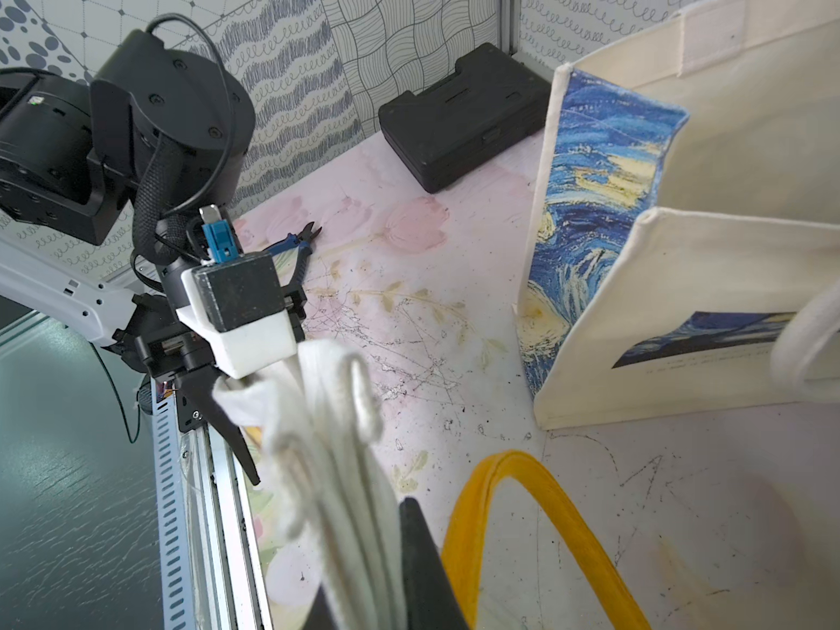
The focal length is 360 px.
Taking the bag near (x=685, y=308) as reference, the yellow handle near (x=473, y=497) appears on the left side in the photo.
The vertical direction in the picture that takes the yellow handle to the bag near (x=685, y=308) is up.
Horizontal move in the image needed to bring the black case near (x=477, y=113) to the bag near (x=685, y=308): right.
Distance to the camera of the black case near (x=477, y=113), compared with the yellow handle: farther.
